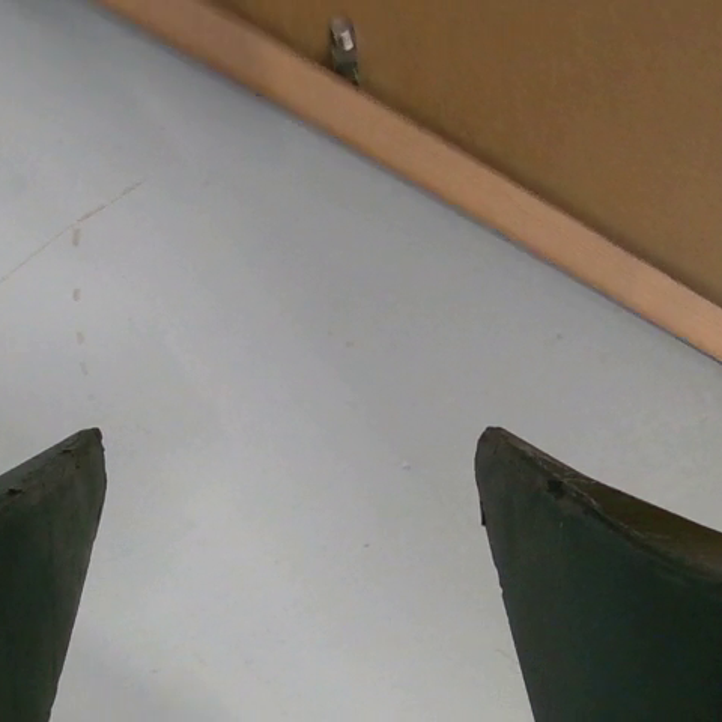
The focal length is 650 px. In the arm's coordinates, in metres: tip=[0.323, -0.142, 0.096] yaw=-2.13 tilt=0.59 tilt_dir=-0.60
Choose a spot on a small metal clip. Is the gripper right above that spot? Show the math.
Small metal clip: pixel (342, 29)
Spot straight below the gripper: (286, 348)
Gap right in the picture: about 0.018 m
Gap up in the picture: about 0.102 m
Picture right, in the arm's axes = (cos(yaw), sin(yaw)) = (cos(-2.13), sin(-2.13)) = (-0.531, -0.848)
Picture up, in the arm's axes = (-sin(yaw), cos(yaw)) = (0.848, -0.531)
Move = gap right * picture right + gap up * picture up = 0.018 * (-0.531, -0.848) + 0.102 * (0.848, -0.531) = (0.077, -0.069) m
New position = tip + move = (0.323, -0.142) + (0.077, -0.069) = (0.400, -0.211) m
Length of the move = sqrt(0.077^2 + (-0.069)^2) = 0.103 m
Lined up (within 0.02 m)? 0.103 >= 0.02, so no
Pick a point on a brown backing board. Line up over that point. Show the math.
Brown backing board: pixel (266, 59)
Spot straight below the gripper: (286, 348)
Gap right in the picture: about -0.005 m
Gap up in the picture: about 0.093 m
Picture right, in the arm's axes = (cos(yaw), sin(yaw)) = (cos(-2.13), sin(-2.13)) = (-0.531, -0.848)
Picture up, in the arm's axes = (-sin(yaw), cos(yaw)) = (0.848, -0.531)
Move = gap right * picture right + gap up * picture up = -0.005 * (-0.531, -0.848) + 0.093 * (0.848, -0.531) = (0.082, -0.045) m
New position = tip + move = (0.323, -0.142) + (0.082, -0.045) = (0.405, -0.187) m
Length of the move = sqrt(0.082^2 + (-0.045)^2) = 0.094 m
Already lined up (within 0.02 m)? 0.094 >= 0.02, so no
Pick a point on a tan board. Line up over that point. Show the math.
Tan board: pixel (701, 179)
Spot straight below the gripper: (286, 348)
Gap right in the picture: about 0.138 m
Gap up in the picture: about 0.057 m
Picture right, in the arm's axes = (cos(yaw), sin(yaw)) = (cos(-2.13), sin(-2.13)) = (-0.531, -0.848)
Picture up, in the arm's axes = (-sin(yaw), cos(yaw)) = (0.848, -0.531)
Move = gap right * picture right + gap up * picture up = 0.138 * (-0.531, -0.848) + 0.057 * (0.848, -0.531) = (-0.025, -0.147) m
New position = tip + move = (0.323, -0.142) + (-0.025, -0.147) = (0.298, -0.289) m
Length of the move = sqrt((-0.025)^2 + (-0.147)^2) = 0.149 m
Already lined up (within 0.02 m)? 0.149 >= 0.02, so no
